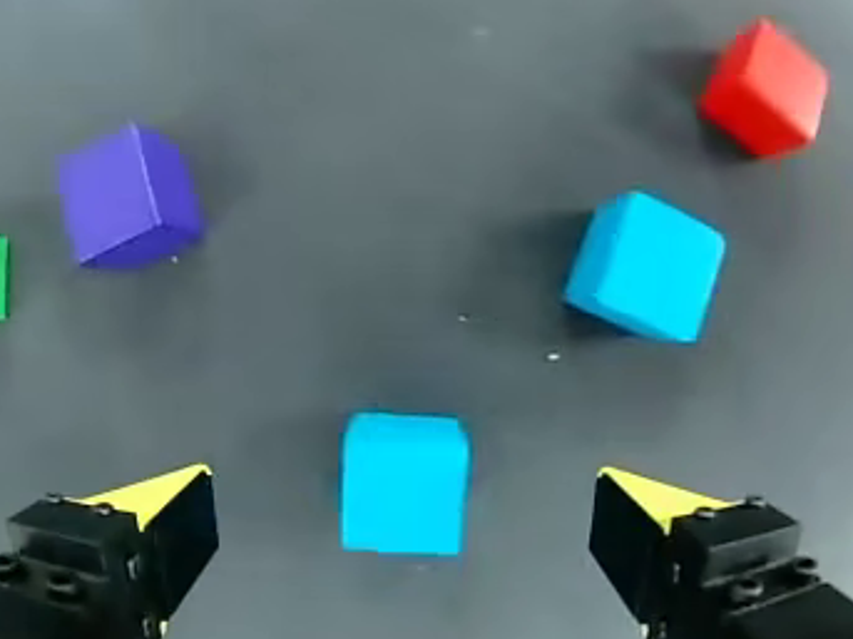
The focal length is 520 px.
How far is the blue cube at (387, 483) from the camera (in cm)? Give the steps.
True span ≈ 2.9 cm
Endpoints: (344, 483), (466, 483)
Span in the image = 466 - 344 = 122 px
Depth = focal length · true span / span in the image = 520 · 2.9 / 122 = 12.4 cm
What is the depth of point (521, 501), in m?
0.147
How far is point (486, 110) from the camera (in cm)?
15.0
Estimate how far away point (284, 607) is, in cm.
14.8
